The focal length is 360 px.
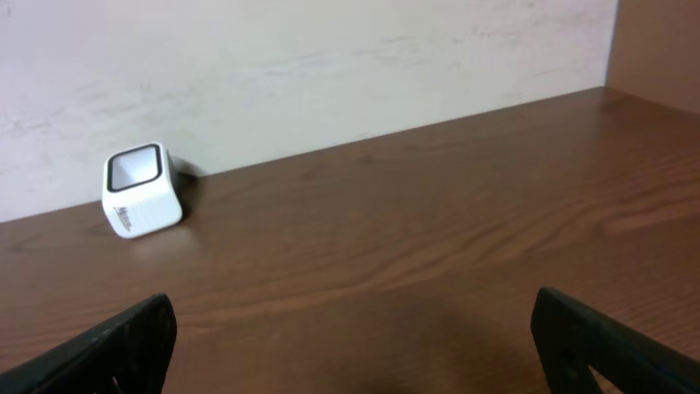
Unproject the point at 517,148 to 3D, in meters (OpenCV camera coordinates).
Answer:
(0.230, -0.063, 0.475)

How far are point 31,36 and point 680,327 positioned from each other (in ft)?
2.43

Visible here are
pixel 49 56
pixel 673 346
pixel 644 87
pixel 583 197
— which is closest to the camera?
pixel 673 346

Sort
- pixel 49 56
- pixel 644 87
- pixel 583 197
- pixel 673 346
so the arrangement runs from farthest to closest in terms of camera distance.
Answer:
1. pixel 644 87
2. pixel 49 56
3. pixel 583 197
4. pixel 673 346

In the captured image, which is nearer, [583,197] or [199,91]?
[583,197]

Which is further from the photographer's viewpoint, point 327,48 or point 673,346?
point 327,48

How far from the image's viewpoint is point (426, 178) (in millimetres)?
453

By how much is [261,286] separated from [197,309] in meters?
0.06

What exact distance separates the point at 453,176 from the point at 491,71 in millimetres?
229

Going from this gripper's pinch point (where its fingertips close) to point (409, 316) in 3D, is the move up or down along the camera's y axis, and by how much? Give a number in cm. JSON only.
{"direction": "down", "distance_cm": 6.1}

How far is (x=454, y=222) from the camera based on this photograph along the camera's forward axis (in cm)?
36.8

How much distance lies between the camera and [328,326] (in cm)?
28.7

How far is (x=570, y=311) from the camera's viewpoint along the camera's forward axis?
0.08 metres

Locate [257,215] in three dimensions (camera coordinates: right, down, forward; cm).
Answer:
(-11.4, 2.5, 45.5)

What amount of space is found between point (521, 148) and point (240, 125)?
0.41 m

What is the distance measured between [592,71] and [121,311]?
2.439ft

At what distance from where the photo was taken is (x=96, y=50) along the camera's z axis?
0.48 m

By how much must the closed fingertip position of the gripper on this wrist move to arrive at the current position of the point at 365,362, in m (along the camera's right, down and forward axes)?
(0.014, 0.085, 0.159)

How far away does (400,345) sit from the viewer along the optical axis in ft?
0.85

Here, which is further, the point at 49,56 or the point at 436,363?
the point at 49,56

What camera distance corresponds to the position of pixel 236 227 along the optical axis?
0.44 metres

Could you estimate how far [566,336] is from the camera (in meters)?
0.08

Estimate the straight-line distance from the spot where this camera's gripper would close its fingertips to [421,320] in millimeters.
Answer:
199

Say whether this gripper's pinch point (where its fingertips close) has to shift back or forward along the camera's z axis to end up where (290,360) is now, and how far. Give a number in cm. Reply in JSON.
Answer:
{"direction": "forward", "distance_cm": 17.2}

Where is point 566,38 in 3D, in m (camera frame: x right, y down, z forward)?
(0.343, -0.245, 0.549)

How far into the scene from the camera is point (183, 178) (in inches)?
23.10

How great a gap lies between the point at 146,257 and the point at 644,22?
0.75 m
